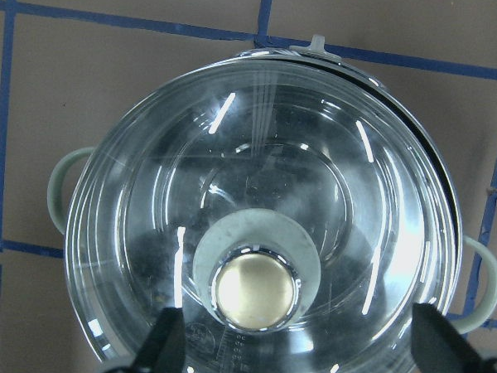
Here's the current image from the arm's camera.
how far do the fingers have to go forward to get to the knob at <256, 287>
Moving straight along its axis, the tool tip reaches the level of the knob at <256, 287> after 2.3 cm.
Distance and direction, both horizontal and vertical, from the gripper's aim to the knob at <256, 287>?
To point right at the knob at <256, 287>, I need to shift 1.7 cm left and 0.2 cm up.
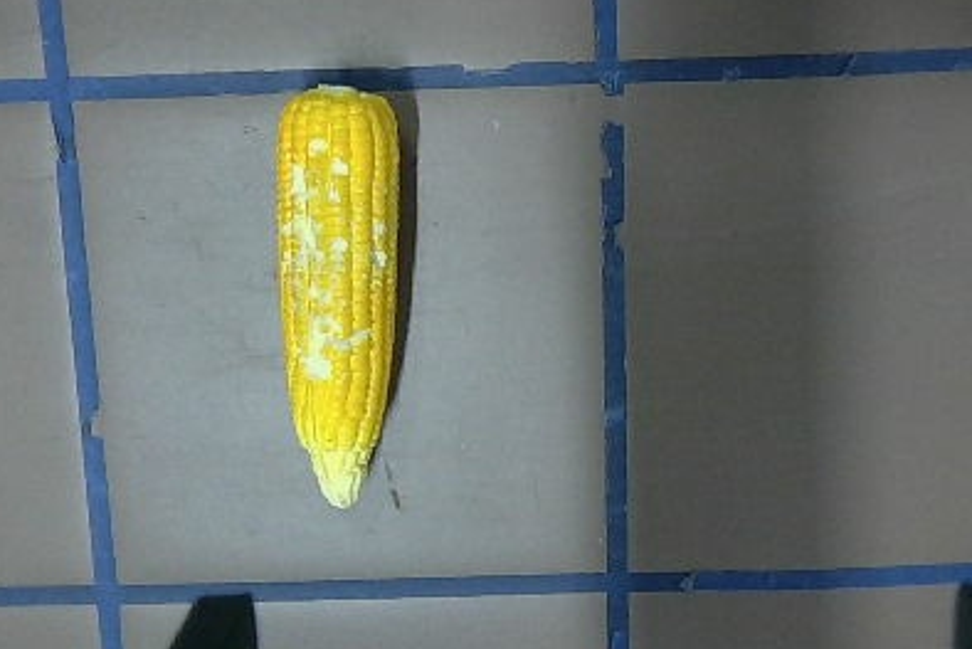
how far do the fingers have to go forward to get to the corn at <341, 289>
Moving straight along its axis, the tool tip reaches the level of the corn at <341, 289> after 30.1 cm.
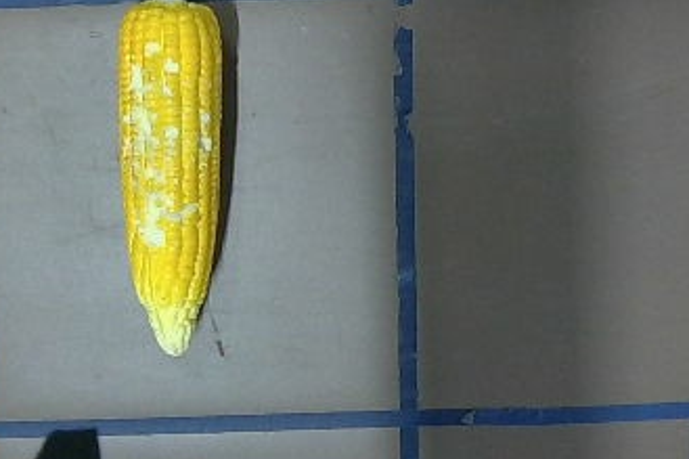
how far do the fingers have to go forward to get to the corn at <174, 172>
Moving straight along its axis, the tool tip reaches the level of the corn at <174, 172> after 30.1 cm.
